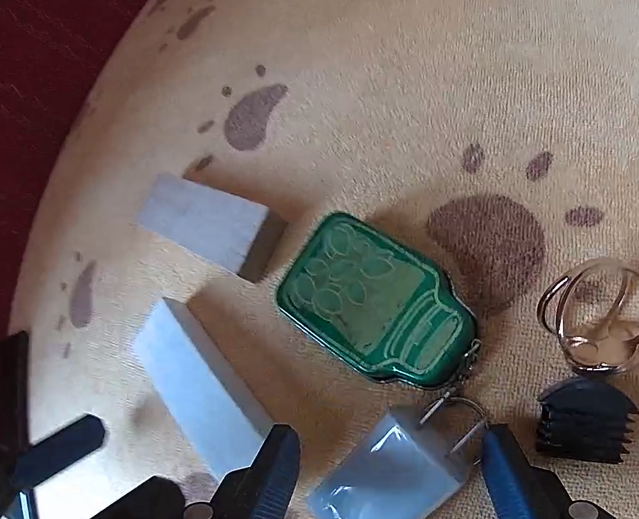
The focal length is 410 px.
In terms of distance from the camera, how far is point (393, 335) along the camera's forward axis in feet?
0.387

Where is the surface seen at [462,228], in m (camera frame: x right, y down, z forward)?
(0.049, -0.012, 0.137)

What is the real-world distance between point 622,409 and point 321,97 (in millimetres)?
180

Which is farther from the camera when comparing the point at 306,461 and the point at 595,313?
the point at 306,461

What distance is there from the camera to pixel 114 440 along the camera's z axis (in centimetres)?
19.0

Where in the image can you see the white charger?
(391, 487)

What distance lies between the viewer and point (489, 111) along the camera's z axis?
14.8 cm

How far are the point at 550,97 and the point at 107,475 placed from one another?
285 millimetres

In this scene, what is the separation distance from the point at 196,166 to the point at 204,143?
0.050 feet

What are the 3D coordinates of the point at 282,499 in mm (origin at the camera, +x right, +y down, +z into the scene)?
(-12, 63, 96)

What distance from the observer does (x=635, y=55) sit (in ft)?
0.412

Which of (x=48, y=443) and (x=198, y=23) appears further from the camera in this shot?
(x=198, y=23)

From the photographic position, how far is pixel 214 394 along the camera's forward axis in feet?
0.486

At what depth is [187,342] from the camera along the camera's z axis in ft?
0.530

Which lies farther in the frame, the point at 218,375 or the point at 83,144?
the point at 83,144

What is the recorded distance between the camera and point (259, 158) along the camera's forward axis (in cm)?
19.5

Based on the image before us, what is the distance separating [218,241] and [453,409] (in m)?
0.113

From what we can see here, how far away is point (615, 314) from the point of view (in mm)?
104

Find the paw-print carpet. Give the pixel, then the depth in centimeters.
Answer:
(525, 57), 14.9 centimeters

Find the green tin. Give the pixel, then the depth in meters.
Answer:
(374,301), 0.124 meters
